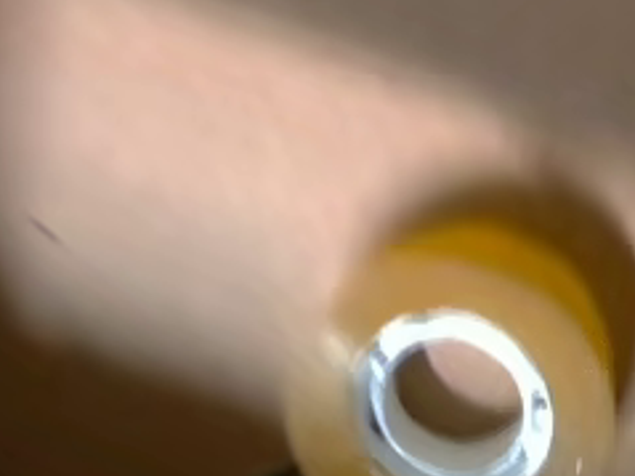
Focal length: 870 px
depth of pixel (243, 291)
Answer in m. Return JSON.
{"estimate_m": 0.168}
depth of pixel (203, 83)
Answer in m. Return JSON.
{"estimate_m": 0.159}
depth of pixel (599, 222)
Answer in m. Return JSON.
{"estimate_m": 0.144}
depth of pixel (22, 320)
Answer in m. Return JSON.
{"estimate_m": 0.184}
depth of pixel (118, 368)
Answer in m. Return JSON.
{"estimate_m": 0.182}
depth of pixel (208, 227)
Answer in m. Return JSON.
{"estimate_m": 0.166}
